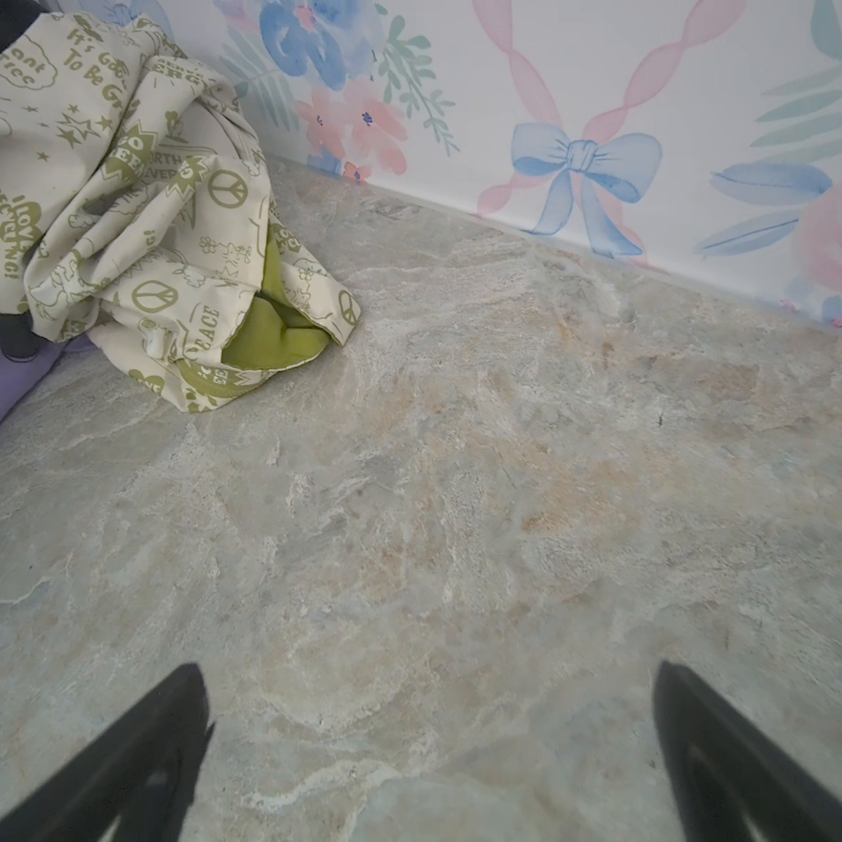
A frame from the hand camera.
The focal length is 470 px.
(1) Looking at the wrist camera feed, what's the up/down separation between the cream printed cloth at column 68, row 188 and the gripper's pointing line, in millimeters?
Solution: 75 up
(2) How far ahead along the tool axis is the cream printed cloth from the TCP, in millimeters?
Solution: 313
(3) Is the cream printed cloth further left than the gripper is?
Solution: yes
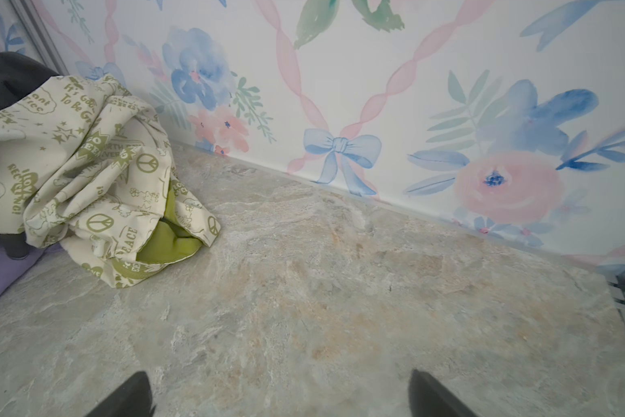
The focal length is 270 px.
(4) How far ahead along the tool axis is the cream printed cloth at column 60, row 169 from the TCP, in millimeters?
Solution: 290
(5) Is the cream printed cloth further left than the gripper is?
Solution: yes
